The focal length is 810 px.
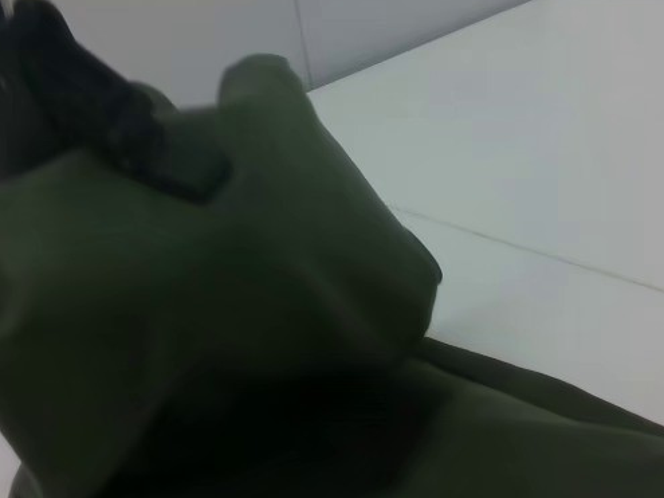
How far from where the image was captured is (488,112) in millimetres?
765

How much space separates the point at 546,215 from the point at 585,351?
160 mm

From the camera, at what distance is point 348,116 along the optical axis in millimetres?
837

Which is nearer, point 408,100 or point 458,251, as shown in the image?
point 458,251

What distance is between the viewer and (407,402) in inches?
15.34

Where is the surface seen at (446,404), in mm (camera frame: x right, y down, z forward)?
(53, 73, 383)

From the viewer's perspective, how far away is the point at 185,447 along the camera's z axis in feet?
1.239

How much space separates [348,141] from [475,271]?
297mm

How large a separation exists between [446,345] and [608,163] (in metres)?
0.262

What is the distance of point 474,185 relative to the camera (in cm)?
62.1

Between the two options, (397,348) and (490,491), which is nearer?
(490,491)

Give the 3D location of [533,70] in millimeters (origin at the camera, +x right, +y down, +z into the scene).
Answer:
(209, -186, 857)

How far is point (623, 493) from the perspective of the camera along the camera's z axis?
321 mm

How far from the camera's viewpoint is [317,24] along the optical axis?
36.91 inches

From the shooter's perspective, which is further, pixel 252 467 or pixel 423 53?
pixel 423 53

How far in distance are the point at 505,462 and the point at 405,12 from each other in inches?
30.07

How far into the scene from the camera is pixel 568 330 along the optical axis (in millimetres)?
429
